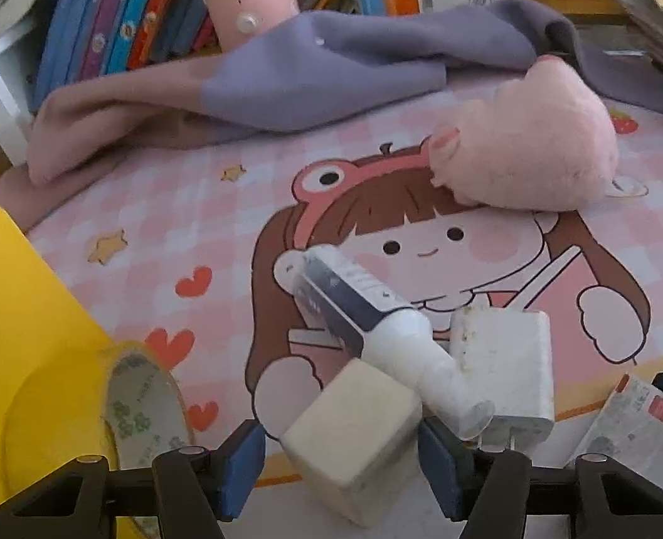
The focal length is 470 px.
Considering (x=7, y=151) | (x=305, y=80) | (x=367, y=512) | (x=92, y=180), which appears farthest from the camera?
(x=7, y=151)

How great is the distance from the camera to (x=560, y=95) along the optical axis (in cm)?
20.8

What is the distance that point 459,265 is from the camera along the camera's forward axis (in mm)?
241

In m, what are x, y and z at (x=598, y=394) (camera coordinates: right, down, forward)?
(0.117, 0.052, 0.175)

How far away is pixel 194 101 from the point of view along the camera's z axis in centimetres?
33.9

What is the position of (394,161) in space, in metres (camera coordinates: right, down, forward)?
(0.043, -0.075, 0.314)

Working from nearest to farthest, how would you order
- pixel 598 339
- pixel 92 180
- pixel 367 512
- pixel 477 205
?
pixel 367 512, pixel 598 339, pixel 477 205, pixel 92 180

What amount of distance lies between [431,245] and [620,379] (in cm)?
12.6

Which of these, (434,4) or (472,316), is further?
(434,4)

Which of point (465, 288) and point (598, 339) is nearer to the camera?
point (598, 339)

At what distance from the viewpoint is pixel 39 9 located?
41.7cm

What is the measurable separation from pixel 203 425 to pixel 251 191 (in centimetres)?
17.5

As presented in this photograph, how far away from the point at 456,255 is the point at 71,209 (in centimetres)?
33.4

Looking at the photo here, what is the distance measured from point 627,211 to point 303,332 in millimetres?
206

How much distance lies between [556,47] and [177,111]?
1.111ft

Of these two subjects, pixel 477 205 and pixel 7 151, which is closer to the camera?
pixel 477 205

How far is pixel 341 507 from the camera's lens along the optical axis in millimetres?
139

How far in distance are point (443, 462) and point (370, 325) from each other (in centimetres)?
7.8

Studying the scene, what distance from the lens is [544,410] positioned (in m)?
0.153

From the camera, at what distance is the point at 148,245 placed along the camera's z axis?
310mm

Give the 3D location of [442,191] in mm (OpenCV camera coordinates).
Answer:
(69, -50, 283)

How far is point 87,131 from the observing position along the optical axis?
358 mm

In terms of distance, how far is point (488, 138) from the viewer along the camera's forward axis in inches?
9.03
